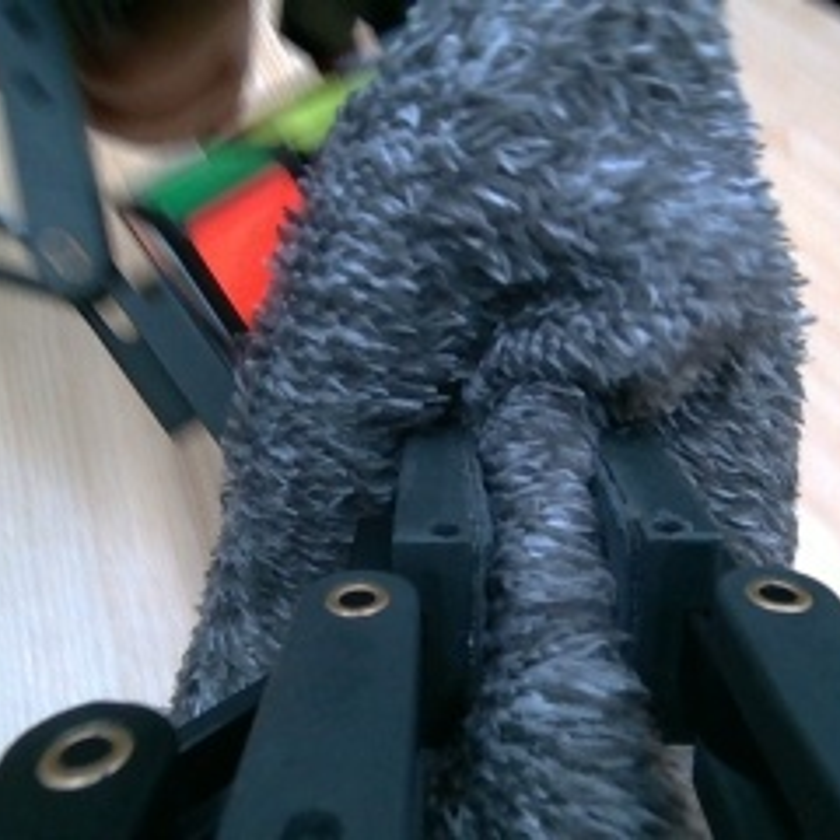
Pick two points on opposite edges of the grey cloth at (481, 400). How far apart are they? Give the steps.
Actual size ≈ 7.5 cm
Edges: (246, 353), (795, 463)
Size in the image = √((795 − 246)² + (463 − 353)²) = 560 px
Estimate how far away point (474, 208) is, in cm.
8.7
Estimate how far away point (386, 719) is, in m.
0.056
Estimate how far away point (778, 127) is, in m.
0.413
